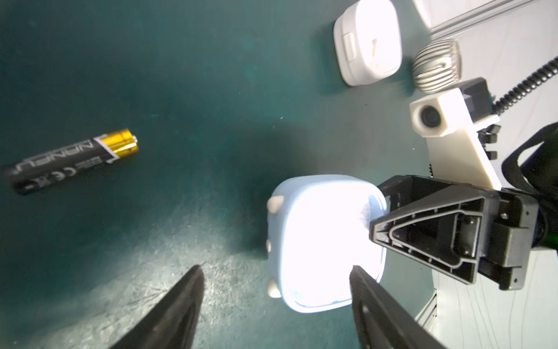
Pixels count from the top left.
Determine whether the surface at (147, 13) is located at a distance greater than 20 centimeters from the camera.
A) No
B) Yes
A
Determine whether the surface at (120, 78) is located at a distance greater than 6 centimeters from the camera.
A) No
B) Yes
B
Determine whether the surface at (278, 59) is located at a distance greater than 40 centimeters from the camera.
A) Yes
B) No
B
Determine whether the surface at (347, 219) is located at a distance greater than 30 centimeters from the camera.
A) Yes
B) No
B
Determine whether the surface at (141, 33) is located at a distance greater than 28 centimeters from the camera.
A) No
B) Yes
A
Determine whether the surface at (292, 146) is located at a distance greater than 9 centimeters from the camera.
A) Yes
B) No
A
